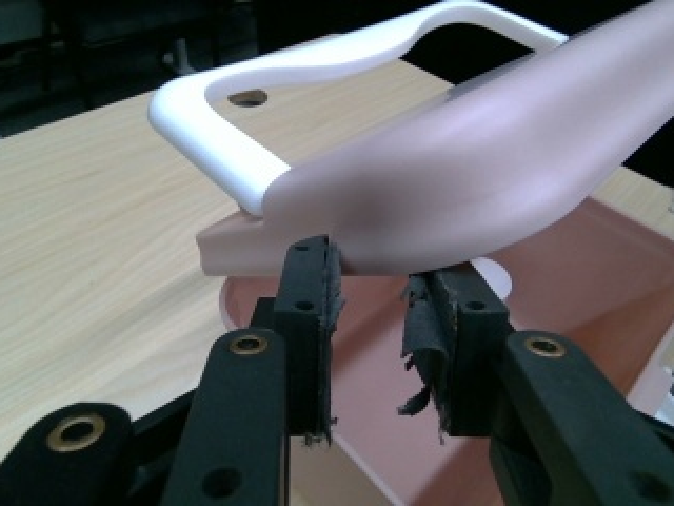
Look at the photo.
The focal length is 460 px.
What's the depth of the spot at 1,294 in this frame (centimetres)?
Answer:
34.2 cm
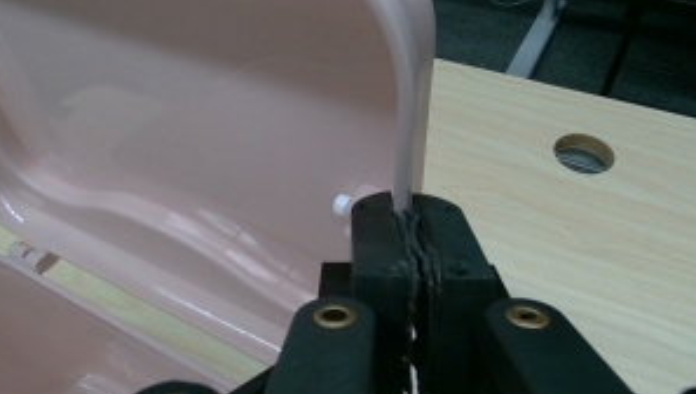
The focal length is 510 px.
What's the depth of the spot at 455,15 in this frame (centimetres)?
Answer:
177.1 cm
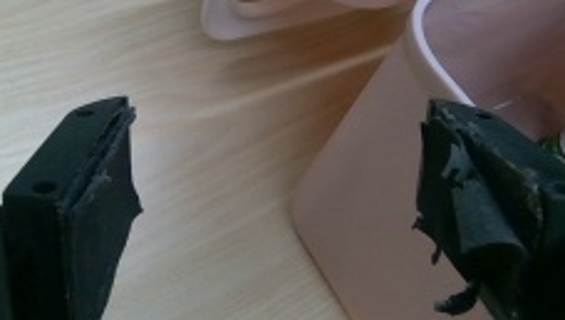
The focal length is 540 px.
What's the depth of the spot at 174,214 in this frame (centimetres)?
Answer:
24.0 cm
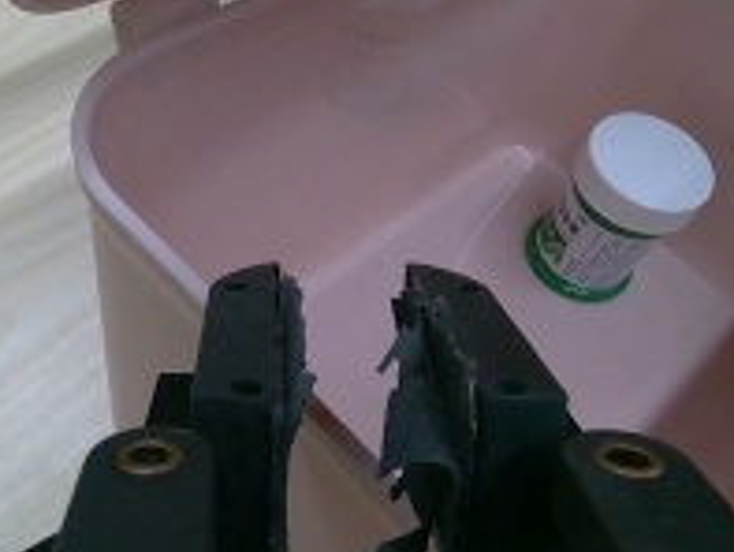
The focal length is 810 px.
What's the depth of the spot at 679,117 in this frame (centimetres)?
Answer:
28.7 cm
